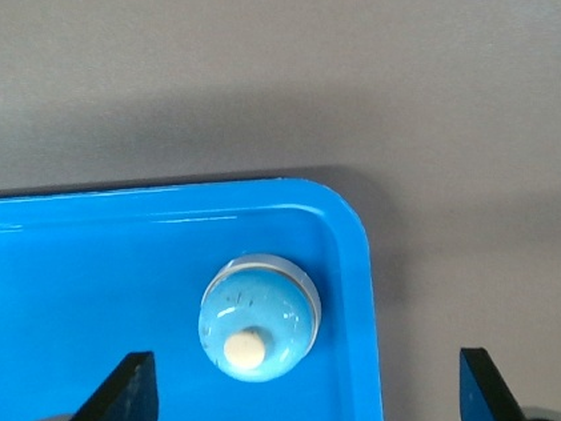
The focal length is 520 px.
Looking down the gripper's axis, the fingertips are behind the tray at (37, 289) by 131 mm.
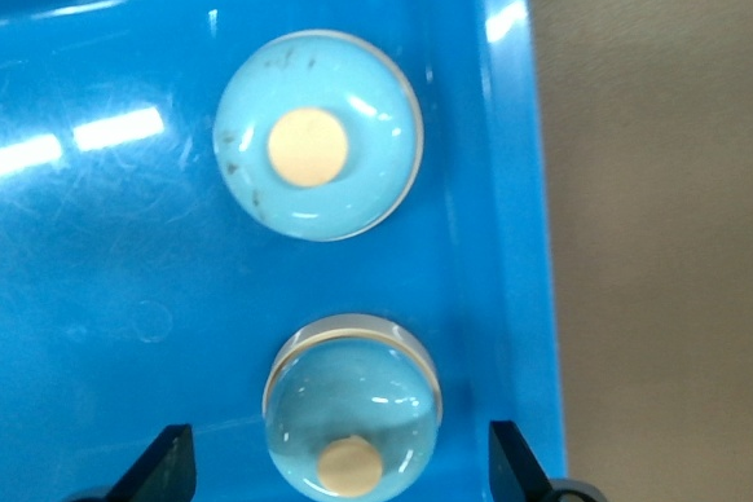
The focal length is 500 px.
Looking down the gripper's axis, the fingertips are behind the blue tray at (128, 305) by 23 mm.
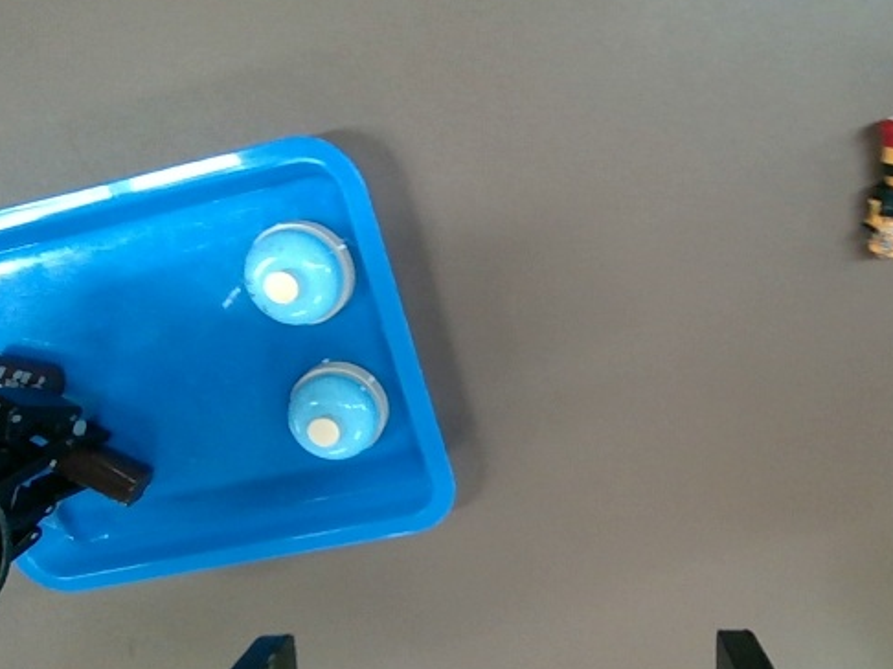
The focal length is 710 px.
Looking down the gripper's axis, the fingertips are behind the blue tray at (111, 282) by 310 mm.
